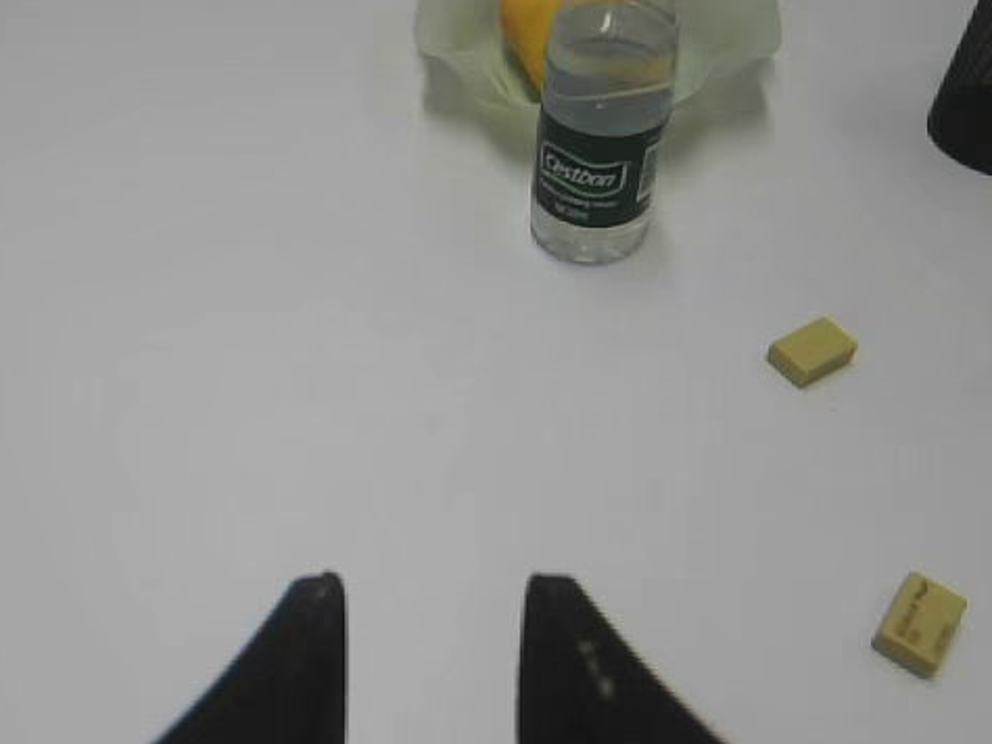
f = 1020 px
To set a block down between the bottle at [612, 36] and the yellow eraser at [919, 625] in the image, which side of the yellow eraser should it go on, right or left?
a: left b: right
a
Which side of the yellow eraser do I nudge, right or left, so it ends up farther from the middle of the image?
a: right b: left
b
